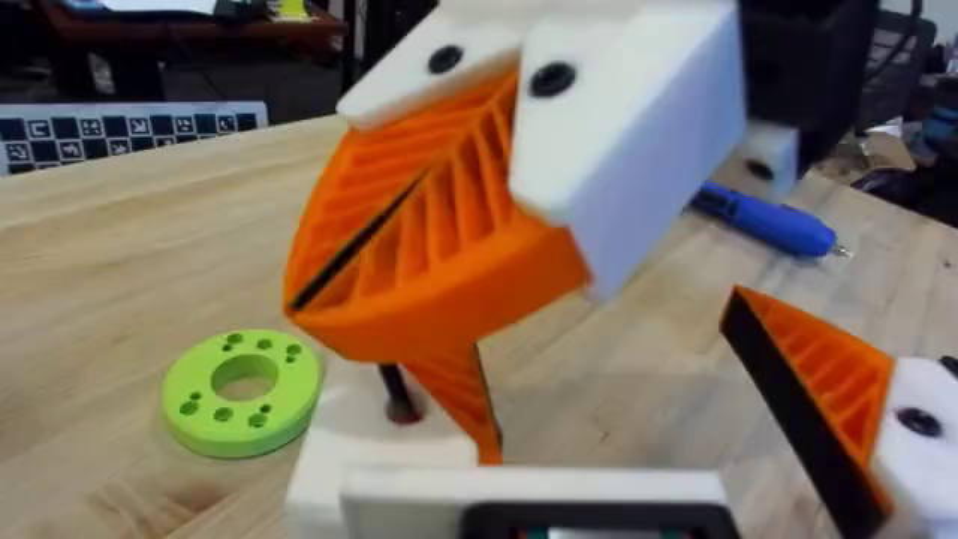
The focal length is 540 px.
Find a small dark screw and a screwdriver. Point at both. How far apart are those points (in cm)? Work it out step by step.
Small dark screw: pixel (554, 77), depth ≈ 13.0 cm
Screwdriver: pixel (789, 229), depth ≈ 60.2 cm
Difference in the image plane ≈ 32.8 cm
Depth difference = 60.2 − 13.0 = 47.2 cm
Straight-line distance = √(difference in the image plane² + depth difference²) = √(32.8² + 47.2²) = 57.5 cm
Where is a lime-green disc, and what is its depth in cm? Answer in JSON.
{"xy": [231, 428], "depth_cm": 29.9}
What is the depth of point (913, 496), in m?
0.083
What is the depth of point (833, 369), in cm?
10.7
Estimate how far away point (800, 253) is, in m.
0.607
